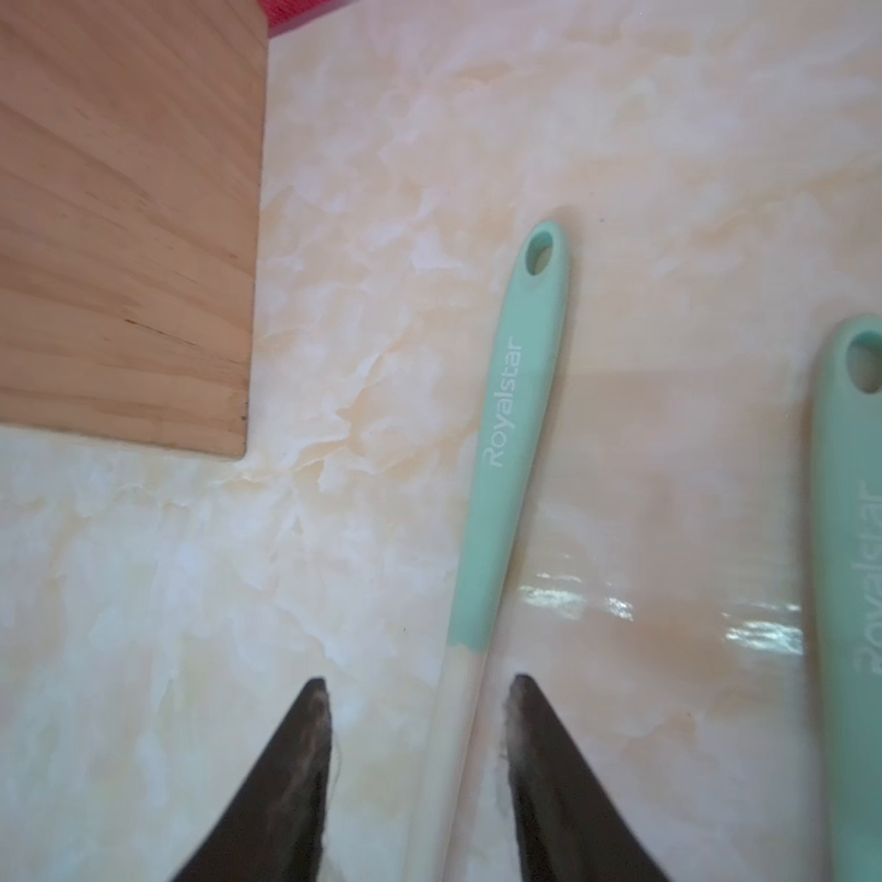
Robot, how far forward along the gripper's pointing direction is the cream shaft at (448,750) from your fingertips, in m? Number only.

0.023

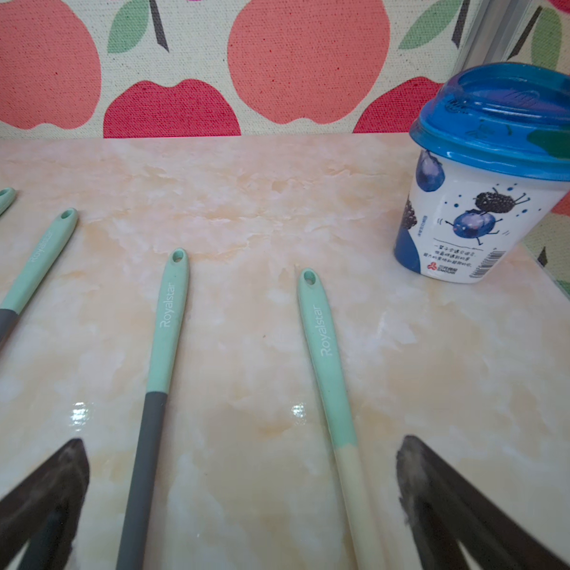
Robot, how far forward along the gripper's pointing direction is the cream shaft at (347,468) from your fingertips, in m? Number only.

0.035

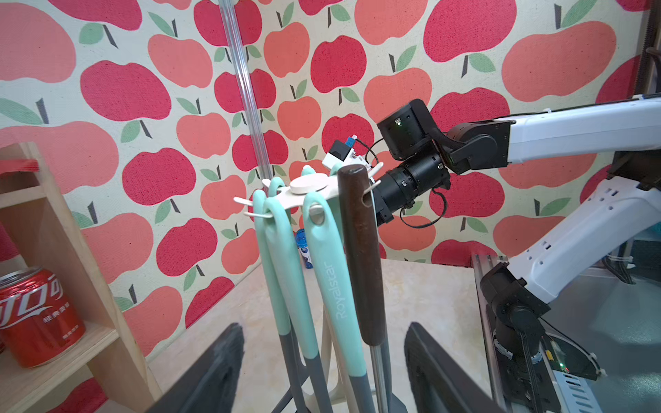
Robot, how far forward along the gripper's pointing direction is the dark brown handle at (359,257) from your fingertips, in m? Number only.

0.044

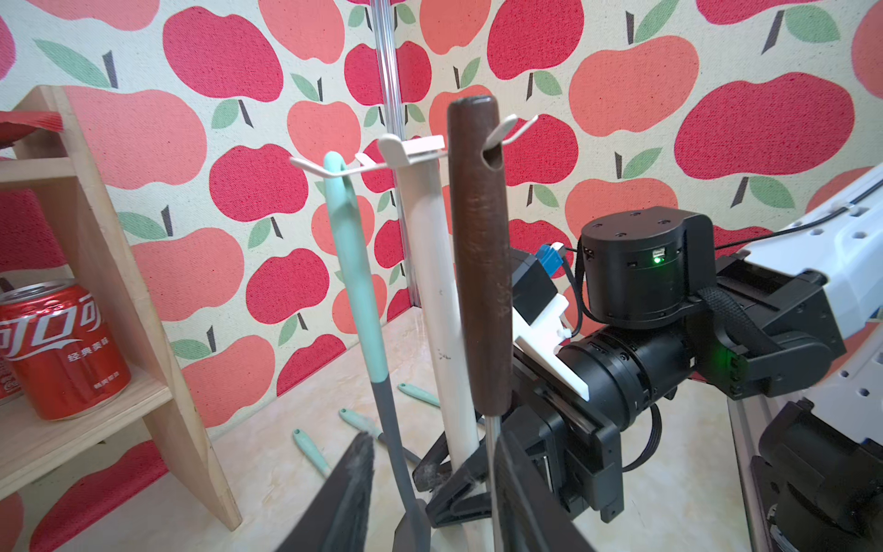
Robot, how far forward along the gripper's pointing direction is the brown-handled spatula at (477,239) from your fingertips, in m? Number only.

0.029

